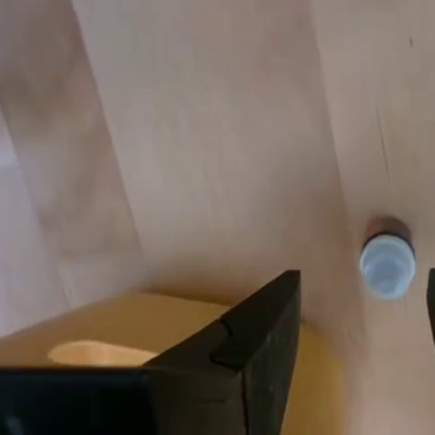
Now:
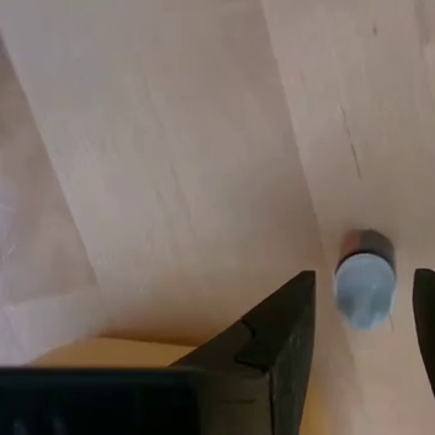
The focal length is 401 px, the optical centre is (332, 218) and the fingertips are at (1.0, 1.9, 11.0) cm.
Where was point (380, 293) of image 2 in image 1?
[401, 269]
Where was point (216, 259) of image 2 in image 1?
[249, 233]
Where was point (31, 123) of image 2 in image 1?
[97, 104]
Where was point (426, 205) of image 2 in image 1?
out of view
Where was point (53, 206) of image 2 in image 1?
[109, 179]
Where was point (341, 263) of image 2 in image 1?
[367, 242]
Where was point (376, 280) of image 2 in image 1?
[398, 258]
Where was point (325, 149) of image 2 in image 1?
[359, 143]
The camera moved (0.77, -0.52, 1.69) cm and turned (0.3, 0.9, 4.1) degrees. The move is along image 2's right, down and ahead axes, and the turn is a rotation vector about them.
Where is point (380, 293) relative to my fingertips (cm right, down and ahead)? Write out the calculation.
Match in image 1: (401, 269)
Lens distortion: small
With the camera's turn undone = (401, 269) rotated by (-0.3, -0.9, -4.1) degrees = (398, 266)
Disparity in y = 266 - 293 = -27 px
Pixels from centre = 266 - 218 = 48 px
Depth = (focal length * move down - pixels from centre * move ahead) / disparity = (401 * (-0.52) - 48 * 1.69) / (-27) = (-208.52 - 81.12) / (-27) = -289.64 / (-27) = 10.7 cm
Right of the camera = (x - centre x) * depth / focal length = (380 - 332) * 10.7 / 401 = 1.3 cm
Down from the camera = (y - centre y) * depth / focal length = (293 - 218) * 10.7 / 401 = 2.0 cm
From the fingertips = (right, down, depth) - fingertips = (1.3, 2.0, 10.7) - (1.0, 1.9, 11.0) = (0.3, 0.1, -0.3) cm
Between the fingers? yes
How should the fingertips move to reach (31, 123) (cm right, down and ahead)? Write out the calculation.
Match in image 1: (97, 104)
Lens distortion: small
With the camera's turn undone = (97, 104) rotated by (-0.3, -0.9, -4.1) degrees = (81, 123)
Disparity in x = 81 - 31 = 50 px
Pixels from centre = 81 - 332 = -251 px
Depth = (focal length * move right - pixels from centre * move ahead) / disparity = (401 * 0.77 - (-251) * 1.69) / 50 = (308.77 - (-424.19)) / 50 = 732.96 / 50 = 14.7 cm
Right of the camera ≈ -11.2 cm
Down from the camera ≈ -3.5 cm
From the fingertips = (right, down, depth) - fingertips = (-11.2, -3.5, 14.7) - (1.0, 1.9, 11.0) = (-12.2, -5.4, 3.7) cm
Between the fingers? no
